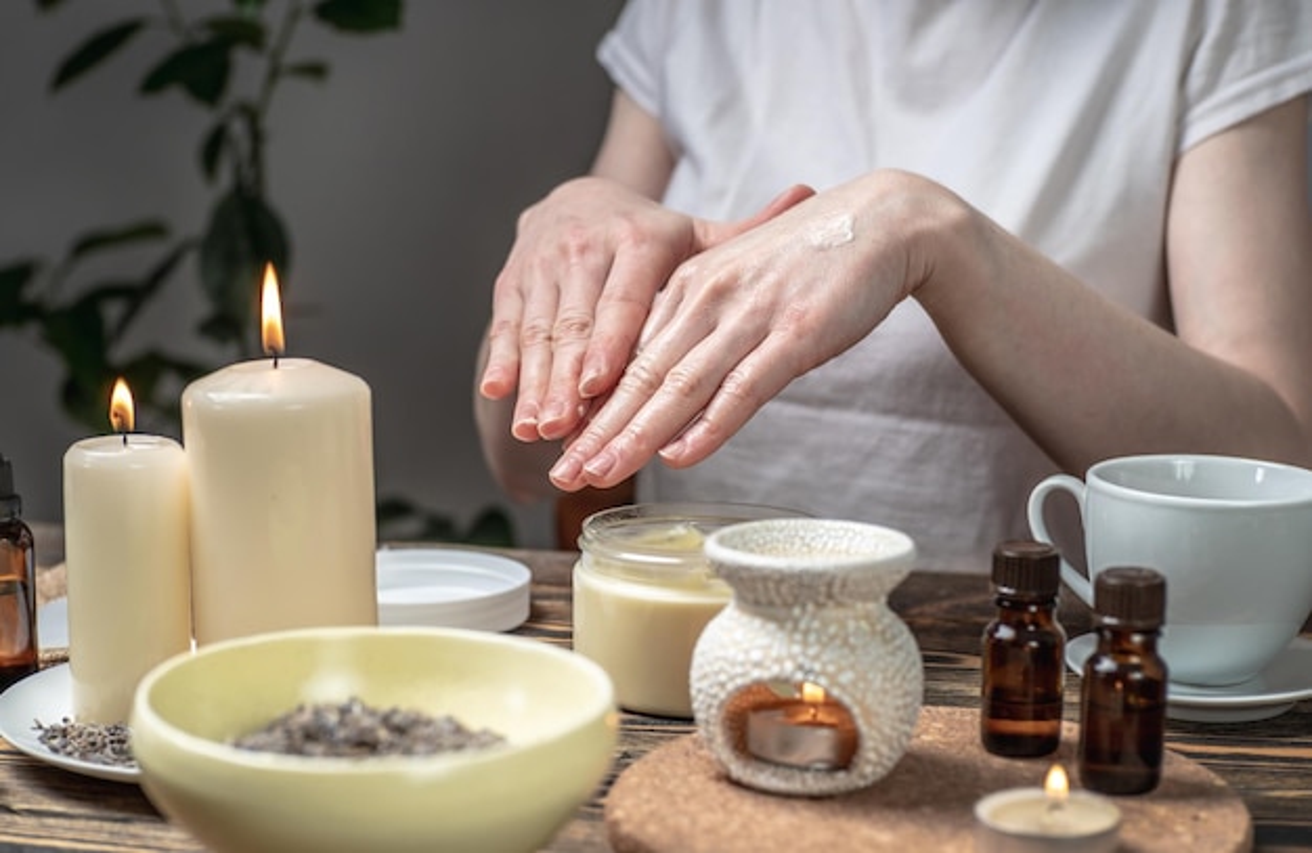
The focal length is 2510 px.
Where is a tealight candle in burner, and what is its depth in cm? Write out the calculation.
Pixel: (803, 732)
Opposite edges: (747, 730), (856, 734)
Span in pixels = sqrt((856 - 747)**2 + (734 - 730)**2) = 109 px
Physical span ~ 3.5 cm
Depth = focal length * physical span / span in pixels = 2510 * 3.5 / 109 = 80.6 cm
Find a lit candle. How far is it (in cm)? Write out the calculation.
Pixel: (279, 493)
Opposite edges: (271, 267), (283, 627)
Span in pixels = sqrt((283 - 271)**2 + (627 - 267)**2) = 360 px
Physical span ~ 12.7 cm
Depth = focal length * physical span / span in pixels = 2510 * 12.7 / 360 = 88.5 cm
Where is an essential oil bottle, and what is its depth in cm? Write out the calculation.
Pixel: (1124, 686)
Opposite edges: (1118, 793), (1132, 569)
Span in pixels = sqrt((1132 - 1118)**2 + (793 - 569)**2) = 224 px
Physical span ~ 7.4 cm
Depth = focal length * physical span / span in pixels = 2510 * 7.4 / 224 = 82.9 cm
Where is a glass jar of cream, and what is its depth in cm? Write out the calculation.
Pixel: (650, 596)
Opposite edges: (623, 707), (675, 504)
Span in pixels = sqrt((675 - 623)**2 + (707 - 504)**2) = 210 px
Physical span ~ 7.7 cm
Depth = focal length * physical span / span in pixels = 2510 * 7.7 / 210 = 92.0 cm
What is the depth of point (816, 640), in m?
0.798
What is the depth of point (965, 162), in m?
1.307
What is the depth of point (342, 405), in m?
0.883
